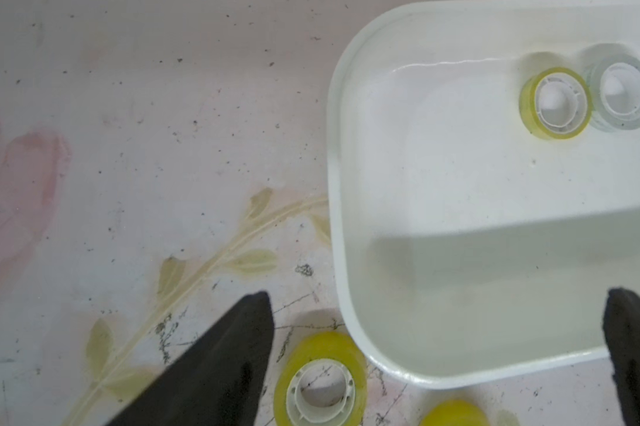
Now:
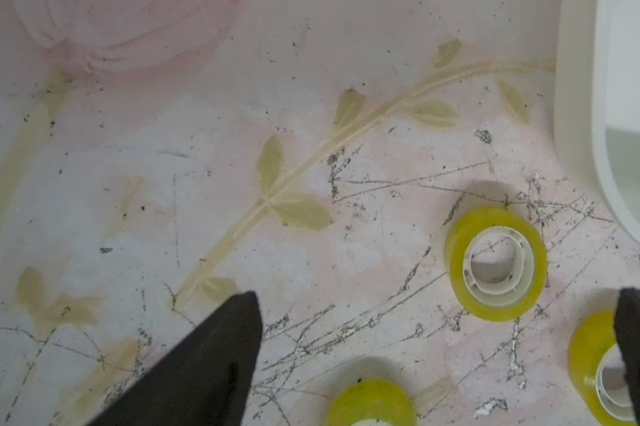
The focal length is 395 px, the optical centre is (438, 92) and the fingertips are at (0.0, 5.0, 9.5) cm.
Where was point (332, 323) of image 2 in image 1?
out of view
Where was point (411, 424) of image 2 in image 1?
out of view
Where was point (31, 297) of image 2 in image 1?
out of view
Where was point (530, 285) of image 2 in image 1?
[353, 406]
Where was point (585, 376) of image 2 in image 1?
out of view
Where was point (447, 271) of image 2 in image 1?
[274, 413]
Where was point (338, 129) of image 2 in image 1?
[162, 297]
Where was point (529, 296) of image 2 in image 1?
[354, 416]
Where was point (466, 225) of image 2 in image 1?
[290, 362]
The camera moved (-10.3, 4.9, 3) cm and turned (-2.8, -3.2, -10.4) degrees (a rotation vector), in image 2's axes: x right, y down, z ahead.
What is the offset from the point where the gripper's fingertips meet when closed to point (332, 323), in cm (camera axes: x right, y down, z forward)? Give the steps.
In image 1: out of view, so can't triangulate
Estimated depth ≈ 19.3 cm
Right of the camera ≈ -5.2 cm
Down from the camera ≈ 10.6 cm
Offset = (right, down, depth) - fingertips = (-5.2, 10.6, 19.3) - (0.0, 5.0, 9.5) = (-5.2, 5.6, 9.8) cm
Would closing now pinch that exact spot? no
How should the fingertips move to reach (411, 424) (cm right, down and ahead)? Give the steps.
In image 1: out of view, so can't triangulate
Estimated depth ≈ 18.5 cm
Right of the camera ≈ -1.2 cm
Down from the camera ≈ 14.6 cm
Offset = (right, down, depth) - fingertips = (-1.2, 14.6, 18.5) - (0.0, 5.0, 9.5) = (-1.2, 9.6, 9.0) cm
Would closing now pinch that exact spot? no
